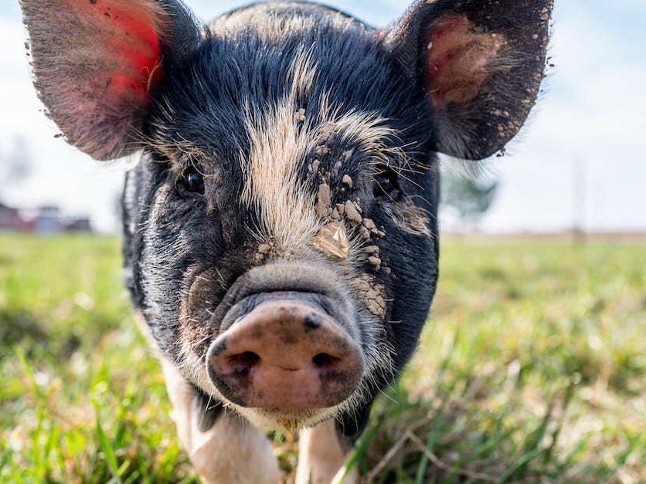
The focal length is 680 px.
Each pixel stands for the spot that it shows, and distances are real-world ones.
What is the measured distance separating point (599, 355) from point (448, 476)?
6.49 feet

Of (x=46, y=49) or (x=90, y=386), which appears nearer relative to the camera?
(x=46, y=49)

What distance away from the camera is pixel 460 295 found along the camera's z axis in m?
6.50

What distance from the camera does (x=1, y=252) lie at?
10.6 meters

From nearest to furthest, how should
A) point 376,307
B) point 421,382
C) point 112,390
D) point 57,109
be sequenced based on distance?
point 376,307, point 57,109, point 112,390, point 421,382

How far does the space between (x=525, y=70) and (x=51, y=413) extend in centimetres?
218

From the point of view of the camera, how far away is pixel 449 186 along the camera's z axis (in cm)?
630

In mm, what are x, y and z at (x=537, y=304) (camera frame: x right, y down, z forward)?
(1628, 475, 5104)

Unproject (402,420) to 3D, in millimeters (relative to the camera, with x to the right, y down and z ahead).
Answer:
(307, 685, 2605)

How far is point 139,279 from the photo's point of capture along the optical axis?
221 centimetres

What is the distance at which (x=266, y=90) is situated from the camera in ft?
6.47

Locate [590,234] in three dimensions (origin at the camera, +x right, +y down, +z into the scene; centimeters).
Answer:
(1631, -47, 4080)

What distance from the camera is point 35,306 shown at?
4552mm

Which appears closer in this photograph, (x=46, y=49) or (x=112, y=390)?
(x=46, y=49)

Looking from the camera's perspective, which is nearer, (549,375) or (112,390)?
(112,390)

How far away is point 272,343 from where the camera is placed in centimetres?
148

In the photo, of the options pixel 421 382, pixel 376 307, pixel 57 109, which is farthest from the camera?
pixel 421 382

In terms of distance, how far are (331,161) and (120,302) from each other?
3.39 m

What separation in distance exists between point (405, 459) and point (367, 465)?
156 millimetres

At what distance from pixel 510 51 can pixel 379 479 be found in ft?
4.99

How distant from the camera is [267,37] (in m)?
2.21

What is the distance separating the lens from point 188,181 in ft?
6.49

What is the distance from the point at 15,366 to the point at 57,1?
227 cm
